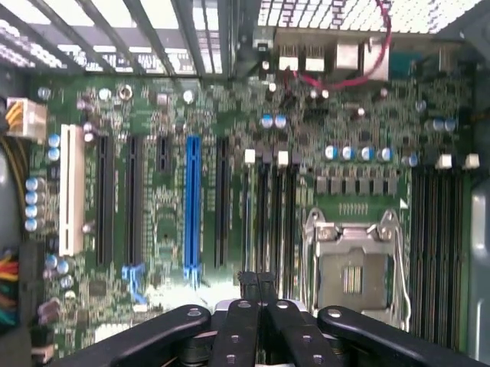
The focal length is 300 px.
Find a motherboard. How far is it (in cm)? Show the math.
Pixel: (186, 183)
Edge pixels: (37, 216), (413, 216)
Span in pixels = 413 − 37 = 376 px
True span ≈ 27.1 cm
Distance = focal length × true span ÷ span in pixels = 300 × 27.1 ÷ 376 = 21.6 cm
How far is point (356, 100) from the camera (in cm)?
22.1
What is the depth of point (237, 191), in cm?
21.7
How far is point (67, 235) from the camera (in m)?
0.20
